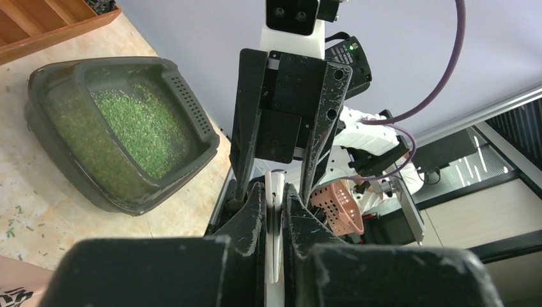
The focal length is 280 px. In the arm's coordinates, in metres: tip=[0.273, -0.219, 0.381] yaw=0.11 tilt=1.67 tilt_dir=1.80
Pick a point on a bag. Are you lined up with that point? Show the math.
Bag: at (25, 277)
Going straight down, the gripper lands: below the picture
Offset right in the picture ≈ -0.081 m
Offset up in the picture ≈ -0.087 m (measured in the arm's xy plane; from this camera angle, the point appears above the landing spot)
Picture right, in the arm's axes = (cos(yaw), sin(yaw)) = (cos(0.11), sin(0.11)) = (0.994, 0.110)
Picture up, in the arm's axes = (-sin(yaw), cos(yaw)) = (-0.110, 0.994)
Move = offset right × picture right + offset up × picture up = -0.081 × (0.994, 0.110) + (-0.087) × (-0.110, 0.994) = (-0.071, -0.095) m
New position = tip + move = (0.273, -0.219) + (-0.071, -0.095) = (0.202, -0.314) m
Length of the move = √((-0.071)² + (-0.095)²) = 0.119 m
Lined up (within 0.02 m)? 0.119 ≥ 0.02, so no
